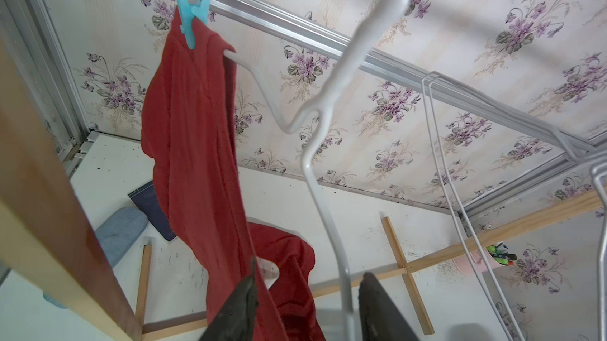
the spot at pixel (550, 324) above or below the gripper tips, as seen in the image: Below.
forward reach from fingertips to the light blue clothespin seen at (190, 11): 5.1 in.
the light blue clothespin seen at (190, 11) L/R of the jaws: Left.
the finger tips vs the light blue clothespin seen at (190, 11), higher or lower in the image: Lower.
